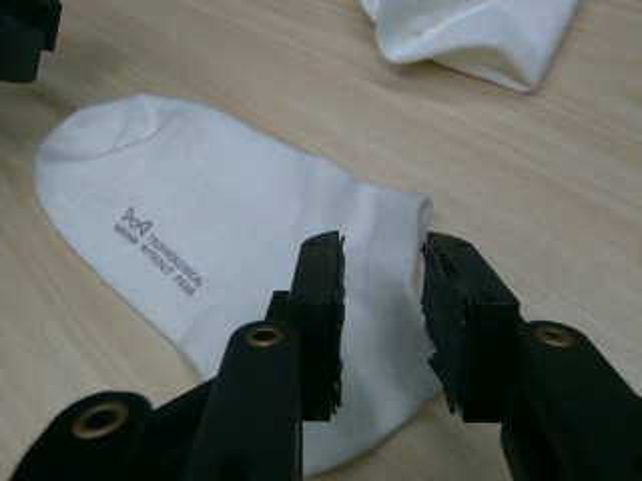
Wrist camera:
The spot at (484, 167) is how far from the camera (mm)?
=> 153mm
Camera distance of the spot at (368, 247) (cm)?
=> 13cm
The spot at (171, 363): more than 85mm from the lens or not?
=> yes
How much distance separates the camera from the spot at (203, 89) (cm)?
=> 20cm
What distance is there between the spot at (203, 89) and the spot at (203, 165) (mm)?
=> 46mm
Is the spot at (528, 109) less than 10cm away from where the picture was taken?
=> no
